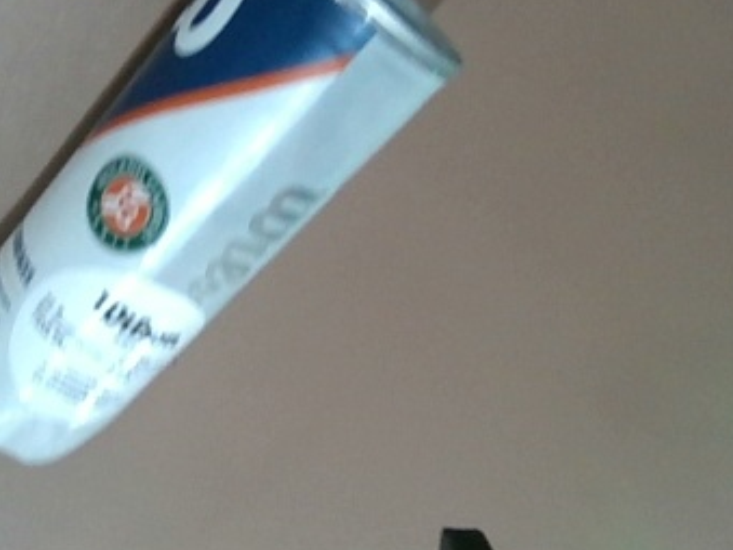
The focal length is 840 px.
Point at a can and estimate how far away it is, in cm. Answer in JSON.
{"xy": [299, 59], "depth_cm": 22.5}
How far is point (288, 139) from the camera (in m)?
0.236
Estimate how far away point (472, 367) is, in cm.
40.7
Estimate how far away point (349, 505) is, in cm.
46.3
